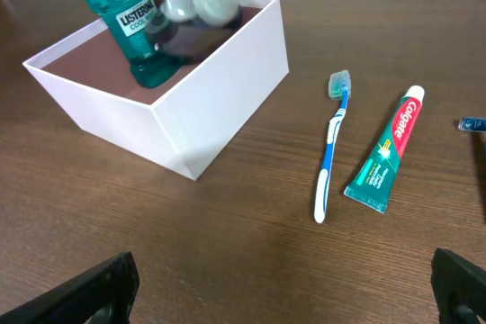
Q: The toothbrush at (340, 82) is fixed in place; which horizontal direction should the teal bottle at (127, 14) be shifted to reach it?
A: Right.
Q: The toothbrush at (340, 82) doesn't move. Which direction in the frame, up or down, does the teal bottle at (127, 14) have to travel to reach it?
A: Down.
